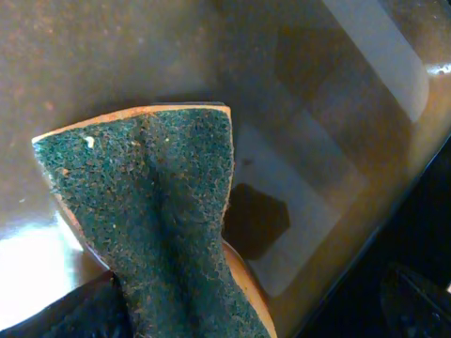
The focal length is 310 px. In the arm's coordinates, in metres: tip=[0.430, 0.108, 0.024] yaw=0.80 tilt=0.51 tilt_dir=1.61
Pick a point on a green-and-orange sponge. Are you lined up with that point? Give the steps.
Green-and-orange sponge: at (155, 207)
Where the gripper would land: (233, 246)
Error right in the picture ≈ -0.030 m
Error up in the picture ≈ 0.025 m
Picture right, in the arm's axes = (cos(yaw), sin(yaw)) = (cos(0.80), sin(0.80)) = (0.697, 0.717)
Picture up, in the arm's axes = (-sin(yaw), cos(yaw)) = (-0.717, 0.697)
Move = error right * picture right + error up * picture up = -0.030 * (0.697, 0.717) + 0.025 * (-0.717, 0.697) = (-0.039, -0.004) m
Target = tip + move = (0.430, 0.108) + (-0.039, -0.004) = (0.391, 0.104) m
Distance to move = sqrt((-0.039)^2 + (-0.004)^2) = 0.039 m
Lined up (within 0.02 m)? 0.039 >= 0.02, so no
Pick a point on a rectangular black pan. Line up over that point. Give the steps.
Rectangular black pan: at (363, 122)
Where the gripper would land: (233, 246)
Error right in the picture ≈ 0.059 m
Error up in the picture ≈ 0.051 m
Picture right, in the arm's axes = (cos(yaw), sin(yaw)) = (cos(0.80), sin(0.80)) = (0.697, 0.717)
Picture up, in the arm's axes = (-sin(yaw), cos(yaw)) = (-0.717, 0.697)
Move = error right * picture right + error up * picture up = 0.059 * (0.697, 0.717) + 0.051 * (-0.717, 0.697) = (0.005, 0.078) m
Target = tip + move = (0.430, 0.108) + (0.005, 0.078) = (0.435, 0.186) m
Distance to move = sqrt(0.005^2 + 0.078^2) = 0.078 m
Lined up before the move (within 0.02 m)? 0.078 >= 0.02, so no
